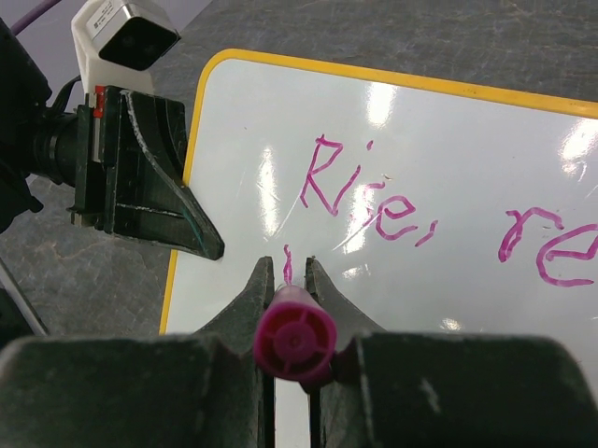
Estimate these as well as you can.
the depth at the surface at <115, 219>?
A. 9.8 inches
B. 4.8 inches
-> A
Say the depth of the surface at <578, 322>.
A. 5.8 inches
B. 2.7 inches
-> A
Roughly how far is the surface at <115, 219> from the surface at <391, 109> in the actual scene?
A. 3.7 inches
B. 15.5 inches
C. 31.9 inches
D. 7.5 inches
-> D
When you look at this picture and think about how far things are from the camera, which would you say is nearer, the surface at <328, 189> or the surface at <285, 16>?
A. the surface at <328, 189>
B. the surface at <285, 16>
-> A
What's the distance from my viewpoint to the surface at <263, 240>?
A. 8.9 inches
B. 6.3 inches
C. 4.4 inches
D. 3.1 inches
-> A
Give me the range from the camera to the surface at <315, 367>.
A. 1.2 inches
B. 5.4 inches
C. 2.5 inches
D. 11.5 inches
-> C
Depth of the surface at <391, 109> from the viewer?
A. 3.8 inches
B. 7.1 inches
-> B
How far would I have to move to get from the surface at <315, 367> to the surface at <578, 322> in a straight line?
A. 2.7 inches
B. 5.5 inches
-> B
